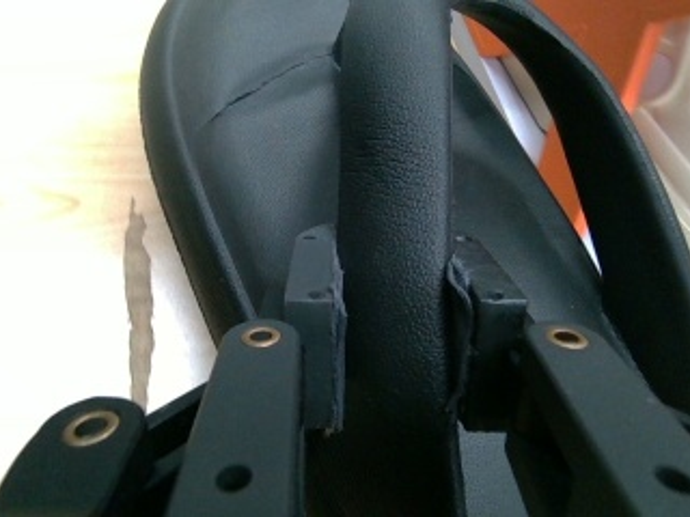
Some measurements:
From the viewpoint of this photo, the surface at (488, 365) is 8 cm away.
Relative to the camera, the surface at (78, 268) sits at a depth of 16 cm.
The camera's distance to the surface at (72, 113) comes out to 18 cm.
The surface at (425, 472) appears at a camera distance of 8 cm.
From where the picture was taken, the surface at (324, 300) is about 8 cm away.
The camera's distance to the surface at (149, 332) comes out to 16 cm.
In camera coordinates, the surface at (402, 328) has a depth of 8 cm.
